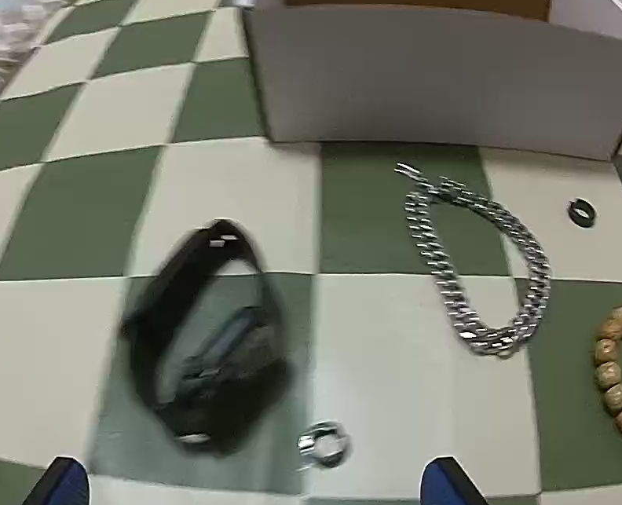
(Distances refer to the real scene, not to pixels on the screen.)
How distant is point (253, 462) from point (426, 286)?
0.086 m

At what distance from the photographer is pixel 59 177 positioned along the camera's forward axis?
22.2cm

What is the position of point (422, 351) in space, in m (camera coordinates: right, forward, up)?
(0.038, 0.156, -0.032)

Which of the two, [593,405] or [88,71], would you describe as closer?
[593,405]

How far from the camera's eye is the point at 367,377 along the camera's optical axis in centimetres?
15.1

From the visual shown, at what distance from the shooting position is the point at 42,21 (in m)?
0.412

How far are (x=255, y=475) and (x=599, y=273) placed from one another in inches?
5.99

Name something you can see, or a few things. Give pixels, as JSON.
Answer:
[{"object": "watch", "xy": [210, 337]}, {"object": "small ring", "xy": [324, 444]}]

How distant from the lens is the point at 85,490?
0.308ft

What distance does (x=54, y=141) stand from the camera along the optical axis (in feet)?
0.793

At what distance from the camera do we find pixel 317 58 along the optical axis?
18.2 centimetres

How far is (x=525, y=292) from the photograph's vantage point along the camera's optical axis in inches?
6.57

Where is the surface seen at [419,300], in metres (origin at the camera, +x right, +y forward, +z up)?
(0.039, 0.167, -0.016)

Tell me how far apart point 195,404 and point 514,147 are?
18.1 centimetres

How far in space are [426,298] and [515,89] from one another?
100mm

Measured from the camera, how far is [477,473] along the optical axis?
130 mm

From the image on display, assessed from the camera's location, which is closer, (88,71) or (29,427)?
(29,427)
